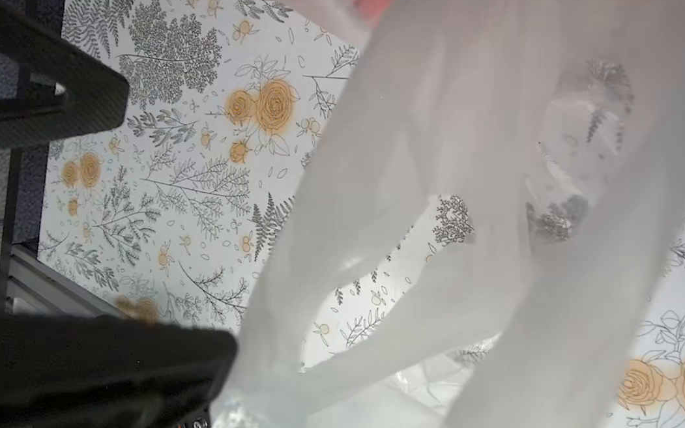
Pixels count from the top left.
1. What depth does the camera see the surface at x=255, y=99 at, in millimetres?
Around 407 mm.
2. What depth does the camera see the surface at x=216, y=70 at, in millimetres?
Around 430 mm.
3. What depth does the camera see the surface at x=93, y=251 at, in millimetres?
Around 539 mm.
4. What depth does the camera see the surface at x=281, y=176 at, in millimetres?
Around 395 mm.
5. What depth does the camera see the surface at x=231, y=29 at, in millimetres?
Around 419 mm.
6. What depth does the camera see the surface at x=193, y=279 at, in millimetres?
Around 454 mm.
